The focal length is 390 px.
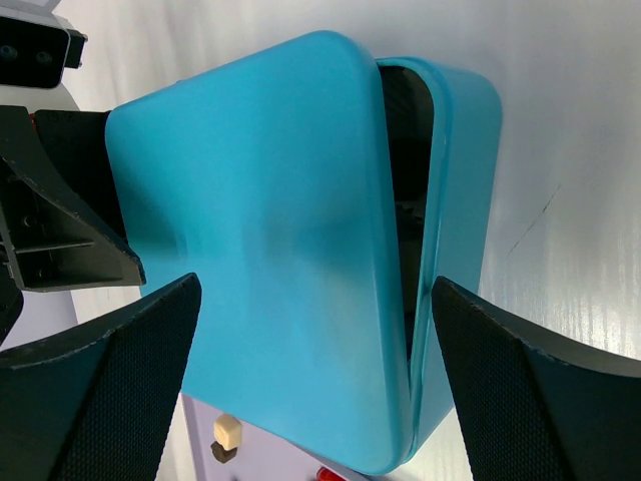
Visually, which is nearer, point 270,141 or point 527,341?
point 527,341

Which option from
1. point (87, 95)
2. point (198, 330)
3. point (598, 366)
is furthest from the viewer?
point (87, 95)

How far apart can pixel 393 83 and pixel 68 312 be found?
79.4 cm

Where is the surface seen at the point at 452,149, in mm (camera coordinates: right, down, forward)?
(44, -30, 132)

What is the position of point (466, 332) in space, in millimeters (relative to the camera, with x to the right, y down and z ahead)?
(43, 28, 118)

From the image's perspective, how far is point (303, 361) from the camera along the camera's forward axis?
0.575ft

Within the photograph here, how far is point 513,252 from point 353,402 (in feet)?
0.323

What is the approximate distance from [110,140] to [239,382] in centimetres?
15.3

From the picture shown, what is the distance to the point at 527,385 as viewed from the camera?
8.3 centimetres

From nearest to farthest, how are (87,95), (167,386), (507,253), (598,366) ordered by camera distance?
1. (598,366)
2. (167,386)
3. (507,253)
4. (87,95)

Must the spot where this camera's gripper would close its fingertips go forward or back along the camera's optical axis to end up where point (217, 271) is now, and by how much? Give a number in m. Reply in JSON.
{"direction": "forward", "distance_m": 0.046}

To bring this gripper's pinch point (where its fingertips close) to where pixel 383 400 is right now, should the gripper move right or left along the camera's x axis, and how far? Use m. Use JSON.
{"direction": "right", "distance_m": 0.027}

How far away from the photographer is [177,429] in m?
0.489

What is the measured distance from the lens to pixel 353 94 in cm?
13.3

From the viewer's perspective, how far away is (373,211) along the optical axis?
0.455 ft

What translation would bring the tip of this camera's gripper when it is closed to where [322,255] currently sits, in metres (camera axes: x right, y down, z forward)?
(0.003, -0.012, 0.006)

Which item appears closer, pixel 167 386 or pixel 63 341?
pixel 63 341

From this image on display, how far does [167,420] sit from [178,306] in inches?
1.39

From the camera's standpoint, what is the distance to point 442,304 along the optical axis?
13.8 cm

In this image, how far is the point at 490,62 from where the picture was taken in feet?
0.554

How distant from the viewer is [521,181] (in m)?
0.171

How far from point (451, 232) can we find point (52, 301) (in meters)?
0.790

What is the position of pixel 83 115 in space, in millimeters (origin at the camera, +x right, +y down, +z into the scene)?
(-140, -73, 228)

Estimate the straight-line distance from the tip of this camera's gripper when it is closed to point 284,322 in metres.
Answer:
0.036

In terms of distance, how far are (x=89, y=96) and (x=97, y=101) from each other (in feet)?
0.079

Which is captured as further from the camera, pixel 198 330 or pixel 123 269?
pixel 198 330

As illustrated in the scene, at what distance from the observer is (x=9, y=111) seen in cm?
20.4
